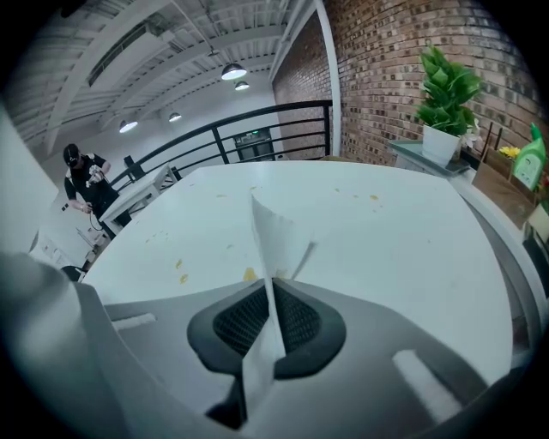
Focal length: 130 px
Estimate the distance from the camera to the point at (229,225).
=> 17.5 centimetres.
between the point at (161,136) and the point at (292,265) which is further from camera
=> The point at (161,136).
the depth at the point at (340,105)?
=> 104.8 centimetres.
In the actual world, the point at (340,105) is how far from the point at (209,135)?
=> 472.8 centimetres.
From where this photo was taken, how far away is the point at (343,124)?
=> 125.3 centimetres.
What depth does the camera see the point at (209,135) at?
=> 416.2 centimetres.
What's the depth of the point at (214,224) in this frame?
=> 18.4 centimetres.
